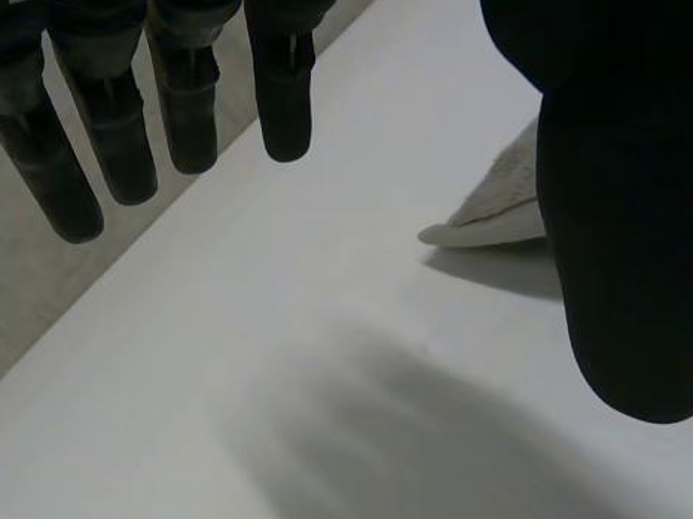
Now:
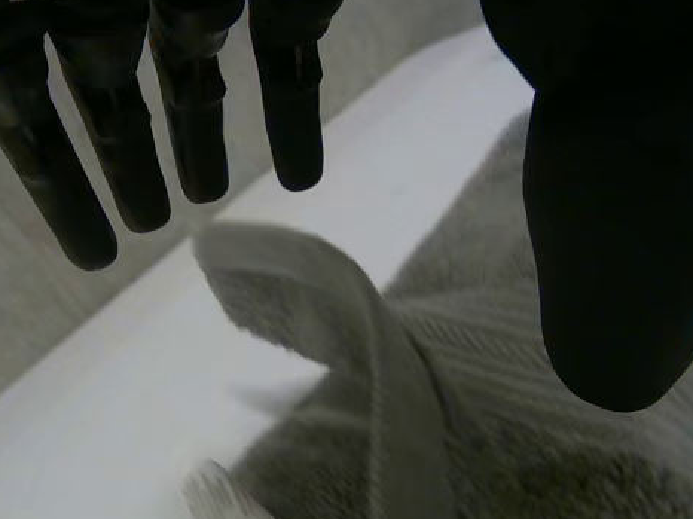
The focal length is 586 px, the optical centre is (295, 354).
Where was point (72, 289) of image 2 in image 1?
[234, 93]
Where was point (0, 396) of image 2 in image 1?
[179, 199]
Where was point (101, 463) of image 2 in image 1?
[312, 216]
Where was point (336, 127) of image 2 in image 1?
out of view
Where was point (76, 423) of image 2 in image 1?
[273, 196]
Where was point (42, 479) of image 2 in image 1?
[254, 240]
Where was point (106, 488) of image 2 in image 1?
[324, 231]
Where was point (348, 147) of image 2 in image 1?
out of view
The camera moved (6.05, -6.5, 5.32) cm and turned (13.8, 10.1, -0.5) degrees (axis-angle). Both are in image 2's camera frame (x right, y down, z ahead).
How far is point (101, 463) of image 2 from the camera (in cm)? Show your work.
In image 1: (312, 216)
Lens distortion: small
Corrected for the turn = (312, 216) rotated by (-13.8, -10.1, 0.5) degrees = (209, 359)
Parallax in x = 209 − 101 = 108 px
Pixels from centre = 209 − 295 = -86 px
Depth = (focal length × move right − pixels from centre × move ahead) ÷ parallax = (586 × 6.05 − (-86) × 5.32) ÷ 108 = (3545.3 − (-457.52)) ÷ 108 = 4002.82 ÷ 108 = 37.1 cm
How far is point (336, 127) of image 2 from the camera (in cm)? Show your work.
In image 1: out of view, so can't triangulate
Depth ≈ 77.6 cm
